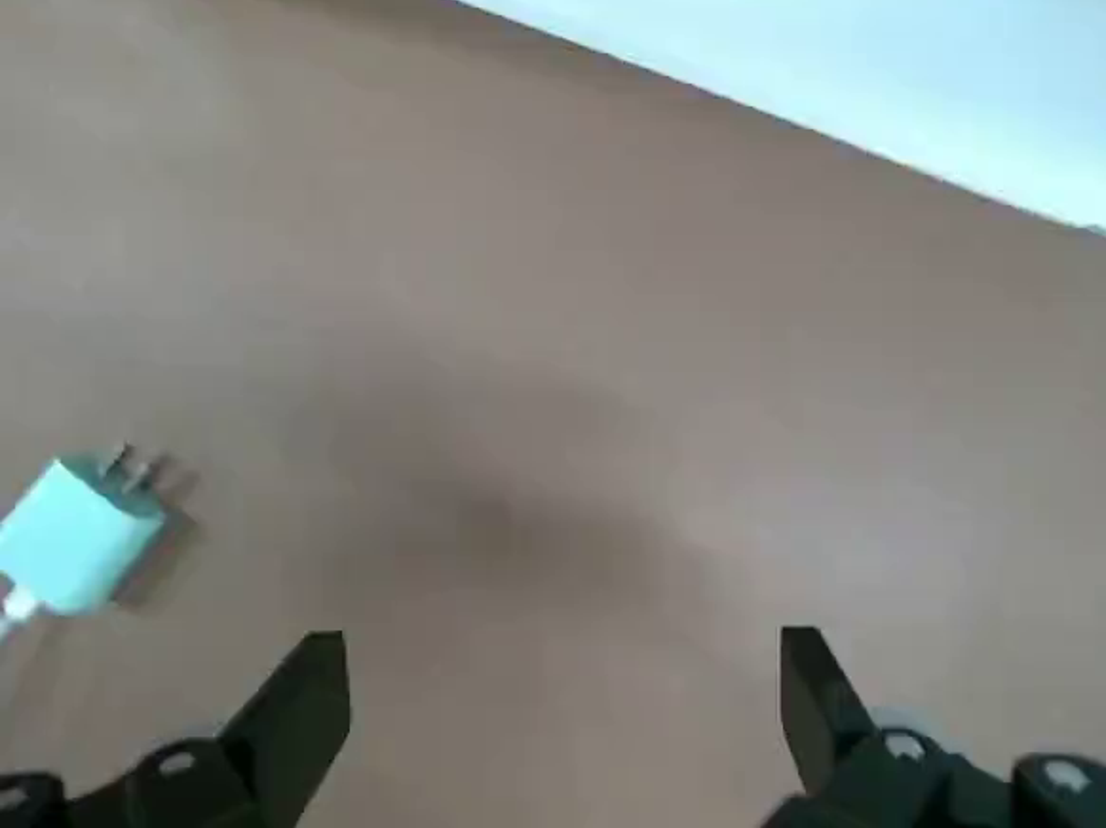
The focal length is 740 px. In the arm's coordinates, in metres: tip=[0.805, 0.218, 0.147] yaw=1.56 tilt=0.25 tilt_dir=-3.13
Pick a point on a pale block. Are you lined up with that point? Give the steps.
Pale block: at (78, 536)
Where the gripper would land: (592, 561)
Gap right in the image: about -0.194 m
Gap up in the image: about 0.012 m
Image right, in the arm's axes = (cos(yaw), sin(yaw)) = (cos(1.56), sin(1.56)) = (0.011, 1.000)
Image up, in the arm's axes = (-sin(yaw), cos(yaw)) = (-1.000, 0.011)
Move = gap right * image right + gap up * image up = -0.194 * (0.011, 1.000) + 0.012 * (-1.000, 0.011) = (-0.014, -0.194) m
Goal = tip + move = (0.805, 0.218) + (-0.014, -0.194) = (0.791, 0.024) m
Distance to move = sqrt((-0.014)^2 + (-0.194)^2) = 0.195 m
Lined up (within 0.02 m)? 0.195 >= 0.02, so no
